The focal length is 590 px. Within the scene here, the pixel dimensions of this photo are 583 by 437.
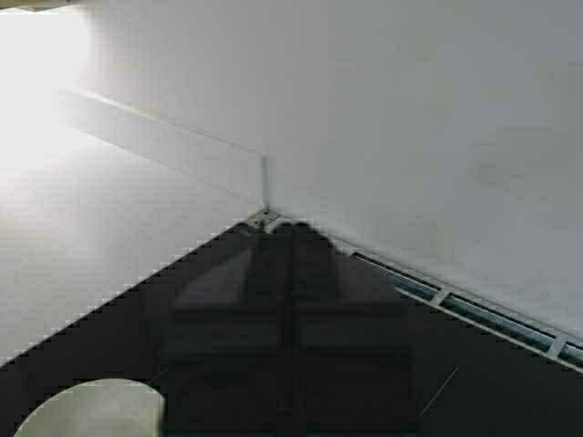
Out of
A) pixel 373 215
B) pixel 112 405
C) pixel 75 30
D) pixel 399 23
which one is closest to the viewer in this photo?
pixel 112 405

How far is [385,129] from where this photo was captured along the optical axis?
854 mm

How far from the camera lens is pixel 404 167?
0.860 metres

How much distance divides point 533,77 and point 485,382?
0.374 m

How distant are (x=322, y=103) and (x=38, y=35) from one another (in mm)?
834

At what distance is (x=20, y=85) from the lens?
1.510 metres

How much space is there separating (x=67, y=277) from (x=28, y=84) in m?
0.807

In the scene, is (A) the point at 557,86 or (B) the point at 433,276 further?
(B) the point at 433,276

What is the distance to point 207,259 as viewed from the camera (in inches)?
36.65

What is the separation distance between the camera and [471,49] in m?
0.729

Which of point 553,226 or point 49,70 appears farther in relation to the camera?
point 49,70

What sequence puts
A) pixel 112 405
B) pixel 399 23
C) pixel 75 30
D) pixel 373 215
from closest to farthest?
pixel 112 405 → pixel 399 23 → pixel 373 215 → pixel 75 30

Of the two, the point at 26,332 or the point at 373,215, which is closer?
the point at 26,332

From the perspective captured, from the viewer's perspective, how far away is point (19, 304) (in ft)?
2.719

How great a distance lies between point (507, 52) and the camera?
27.70 inches

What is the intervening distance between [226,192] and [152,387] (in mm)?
489

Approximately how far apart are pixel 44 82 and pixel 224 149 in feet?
2.082

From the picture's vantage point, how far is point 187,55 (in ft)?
3.481

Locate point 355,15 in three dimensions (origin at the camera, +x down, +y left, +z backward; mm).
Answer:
(-261, -55, -813)

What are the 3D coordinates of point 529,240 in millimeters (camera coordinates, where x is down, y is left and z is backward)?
(51, -286, -783)

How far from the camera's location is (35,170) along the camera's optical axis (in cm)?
120.6

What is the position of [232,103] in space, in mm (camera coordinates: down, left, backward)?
(-177, 147, -1034)

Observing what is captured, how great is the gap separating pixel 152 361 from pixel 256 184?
415mm
